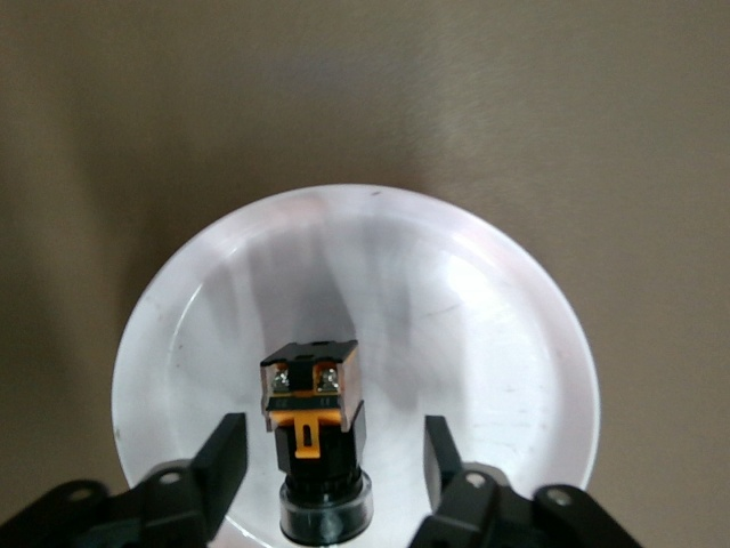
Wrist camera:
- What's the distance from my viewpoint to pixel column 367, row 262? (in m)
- 0.171 m
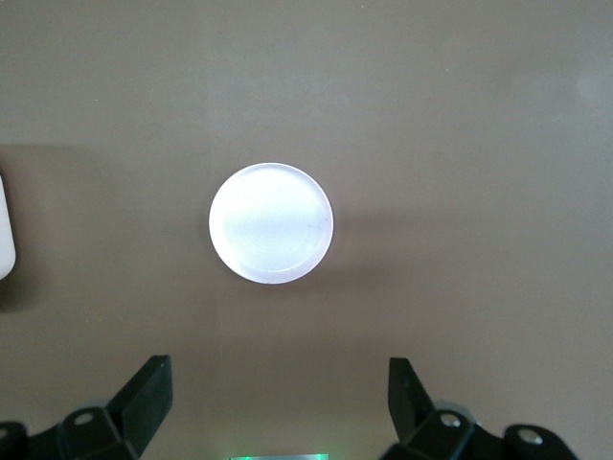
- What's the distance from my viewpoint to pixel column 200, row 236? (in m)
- 0.573 m
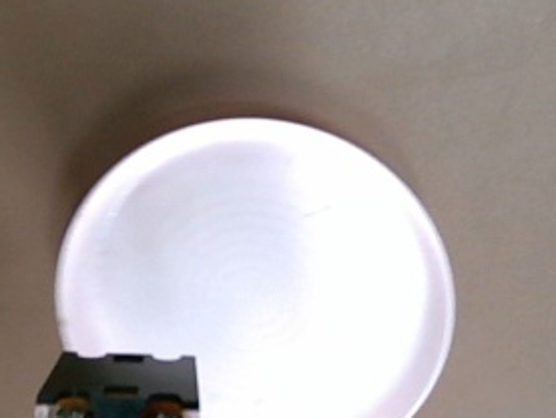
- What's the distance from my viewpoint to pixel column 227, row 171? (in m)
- 0.361 m
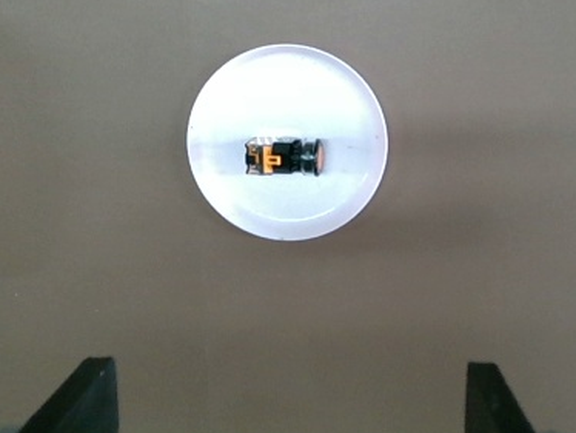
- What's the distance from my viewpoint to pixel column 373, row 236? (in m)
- 0.588 m
